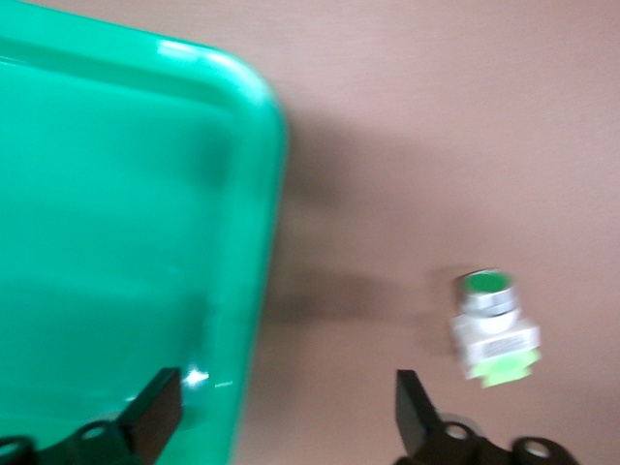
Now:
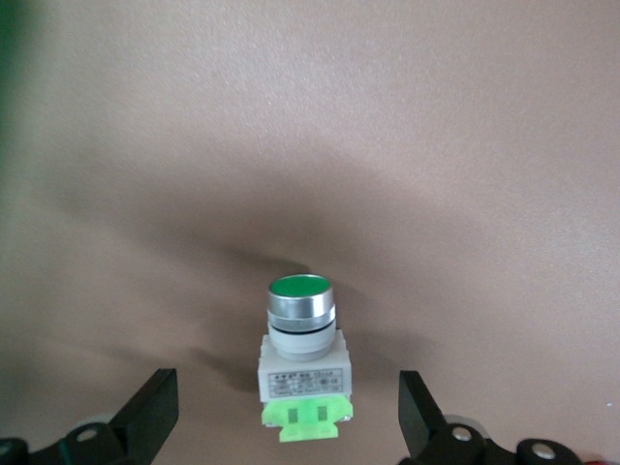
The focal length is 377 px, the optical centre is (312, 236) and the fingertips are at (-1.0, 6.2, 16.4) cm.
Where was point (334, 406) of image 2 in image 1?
[523, 357]
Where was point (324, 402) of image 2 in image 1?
[516, 356]
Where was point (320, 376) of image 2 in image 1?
[510, 341]
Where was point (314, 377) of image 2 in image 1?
[506, 342]
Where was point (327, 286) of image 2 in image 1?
[509, 281]
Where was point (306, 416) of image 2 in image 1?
[504, 367]
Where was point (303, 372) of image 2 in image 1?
[498, 341]
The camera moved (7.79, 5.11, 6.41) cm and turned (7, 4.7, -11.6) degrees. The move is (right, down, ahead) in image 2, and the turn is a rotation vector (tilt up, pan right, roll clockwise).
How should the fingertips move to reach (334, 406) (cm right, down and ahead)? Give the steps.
Same point in image 1: (523, 357)
Lens distortion: small
With the camera's turn undone = (523, 357) rotated by (-7, -4.7, 11.6) degrees = (461, 442)
Parallax in x = 461 - 334 = 127 px
Pixels from centre = 461 - 312 = 149 px
Depth = (focal length * move right - pixels from centre * move ahead) / parallax = (377 * 7.79 - 149 * 6.41) / 127 = (2936.83 - 955.09) / 127 = 1981.74 / 127 = 15.6 cm
Right of the camera = (x - centre x) * depth / focal length = (334 - 312) * 15.6 / 377 = 0.9 cm
Down from the camera = (y - centre y) * depth / focal length = (406 - 236) * 15.6 / 377 = 7.0 cm
From the fingertips = (right, down, depth) - fingertips = (0.9, 7.0, 15.6) - (-1.0, 6.2, 16.4) = (1.9, 0.8, -0.8) cm
Between the fingers? yes
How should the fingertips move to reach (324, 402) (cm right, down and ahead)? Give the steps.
Same point in image 1: (516, 356)
Lens distortion: small
With the camera's turn undone = (516, 356) rotated by (-7, -4.7, 11.6) degrees = (455, 440)
Parallax in x = 455 - 324 = 131 px
Pixels from centre = 455 - 312 = 143 px
Depth = (focal length * move right - pixels from centre * move ahead) / parallax = (377 * 7.79 - 143 * 6.41) / 131 = (2936.83 - 916.63) / 131 = 2020.2 / 131 = 15.4 cm
Right of the camera = (x - centre x) * depth / focal length = (324 - 312) * 15.4 / 377 = 0.5 cm
Down from the camera = (y - centre y) * depth / focal length = (402 - 236) * 15.4 / 377 = 6.8 cm
From the fingertips = (right, down, depth) - fingertips = (0.5, 6.8, 15.4) - (-1.0, 6.2, 16.4) = (1.5, 0.6, -1.0) cm
Between the fingers? yes
